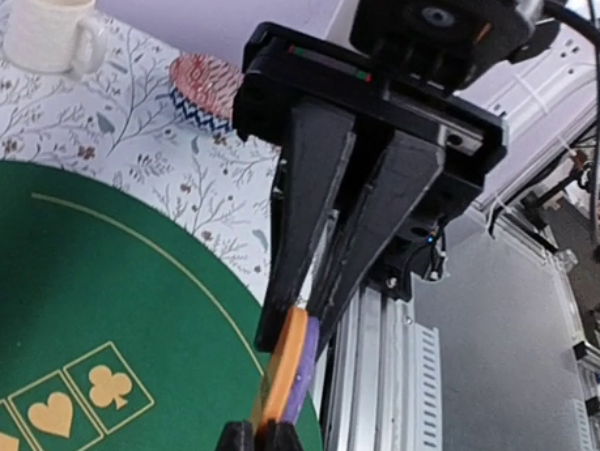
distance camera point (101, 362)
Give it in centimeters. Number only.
28.2
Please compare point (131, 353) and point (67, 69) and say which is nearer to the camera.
point (131, 353)
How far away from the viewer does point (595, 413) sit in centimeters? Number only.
57.9
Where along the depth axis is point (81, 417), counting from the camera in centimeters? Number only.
25.1
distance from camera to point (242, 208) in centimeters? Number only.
45.5
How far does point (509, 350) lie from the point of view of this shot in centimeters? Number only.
56.1
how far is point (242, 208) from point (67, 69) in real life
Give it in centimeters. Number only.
25.4
